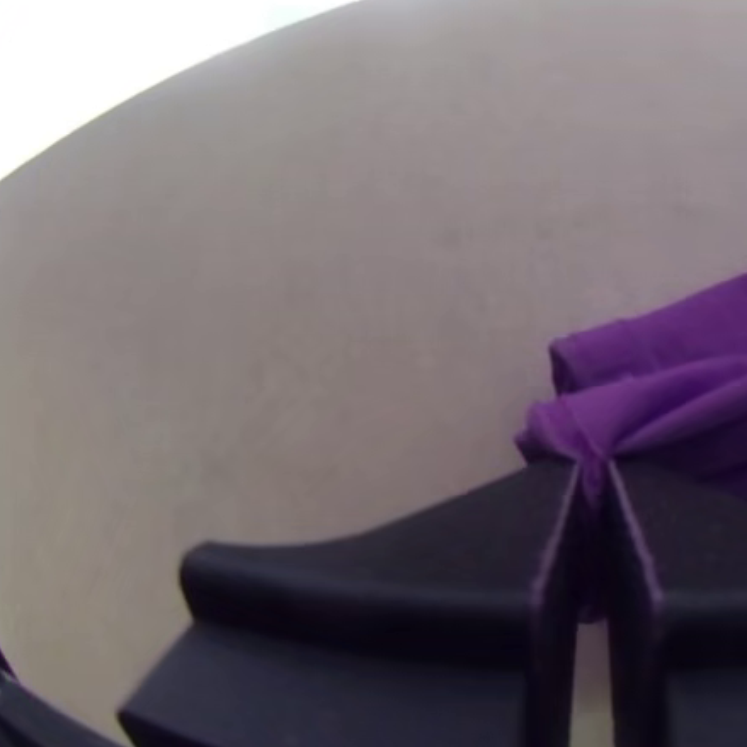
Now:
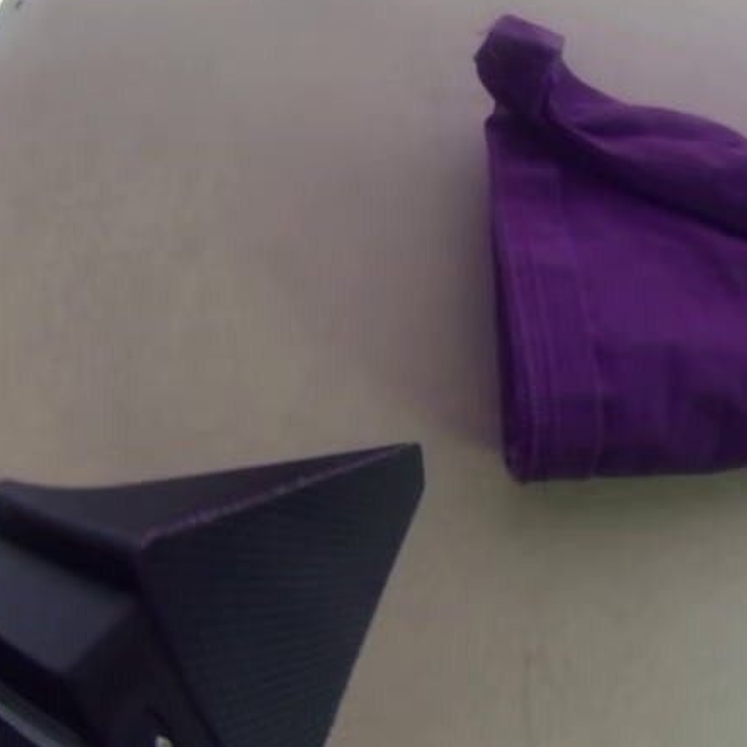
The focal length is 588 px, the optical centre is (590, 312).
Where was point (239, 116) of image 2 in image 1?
[235, 310]
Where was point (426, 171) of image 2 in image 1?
[464, 333]
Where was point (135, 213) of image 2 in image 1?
[153, 442]
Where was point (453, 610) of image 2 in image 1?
out of view
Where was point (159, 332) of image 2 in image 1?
hidden
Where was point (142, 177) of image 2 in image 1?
[150, 400]
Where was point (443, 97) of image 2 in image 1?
[462, 235]
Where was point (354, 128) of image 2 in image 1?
[367, 298]
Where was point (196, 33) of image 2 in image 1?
[170, 217]
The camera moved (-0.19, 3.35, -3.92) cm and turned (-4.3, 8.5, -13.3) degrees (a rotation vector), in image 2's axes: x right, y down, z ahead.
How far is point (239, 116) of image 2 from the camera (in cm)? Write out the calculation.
Match in image 1: (235, 310)
Lens distortion: too large to triangulate
Depth ≈ 19.1 cm
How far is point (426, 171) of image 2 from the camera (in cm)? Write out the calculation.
Match in image 1: (464, 333)
Lens distortion: too large to triangulate
Depth ≈ 20.4 cm
